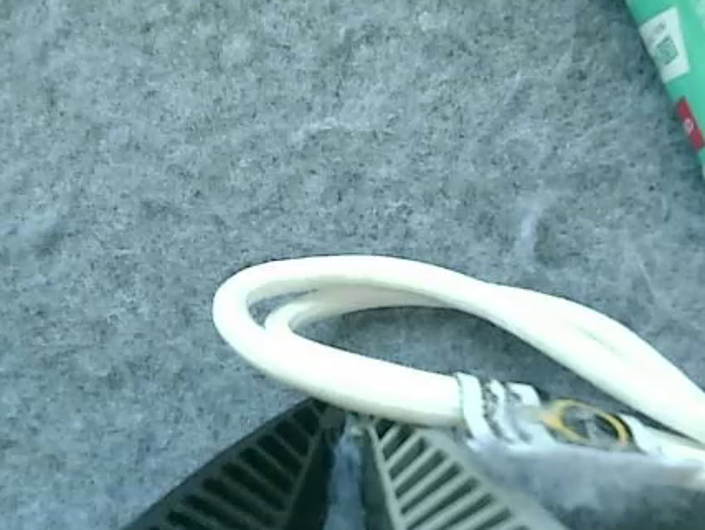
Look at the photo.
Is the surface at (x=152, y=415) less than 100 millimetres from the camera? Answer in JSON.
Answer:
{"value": false}
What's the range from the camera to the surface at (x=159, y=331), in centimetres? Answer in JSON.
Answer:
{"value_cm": 15}
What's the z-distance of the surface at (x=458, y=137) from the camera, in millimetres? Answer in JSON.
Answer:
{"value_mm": 140}
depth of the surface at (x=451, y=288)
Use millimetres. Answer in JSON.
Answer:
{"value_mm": 125}
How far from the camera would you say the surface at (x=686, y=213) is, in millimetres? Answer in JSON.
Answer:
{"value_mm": 128}
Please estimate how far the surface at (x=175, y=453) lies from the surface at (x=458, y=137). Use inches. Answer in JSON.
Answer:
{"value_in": 3}
